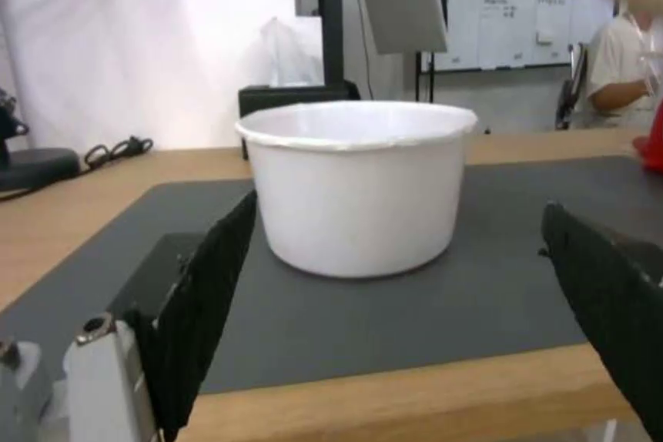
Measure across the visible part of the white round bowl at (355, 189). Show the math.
Physical size ≈ 18.1 cm
Opposite edges: (257, 189), (460, 189)
Size in pixels = 460 - 257 = 203 px
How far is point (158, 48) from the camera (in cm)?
75.5
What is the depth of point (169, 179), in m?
0.598
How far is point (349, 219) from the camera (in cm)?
30.4
